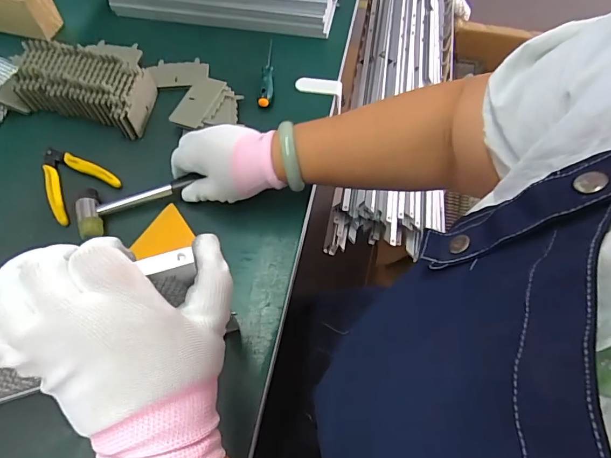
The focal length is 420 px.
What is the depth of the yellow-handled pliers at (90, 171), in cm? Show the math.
Edges: (57, 222), (119, 178)
Real span parallel to the image plane ≈ 9.1 cm
Span in the image = √((119 - 57)² + (222 - 178)²) = 76 px
Depth = focal length · real span / span in the image = 420 · 9.1 / 76 = 50.3 cm
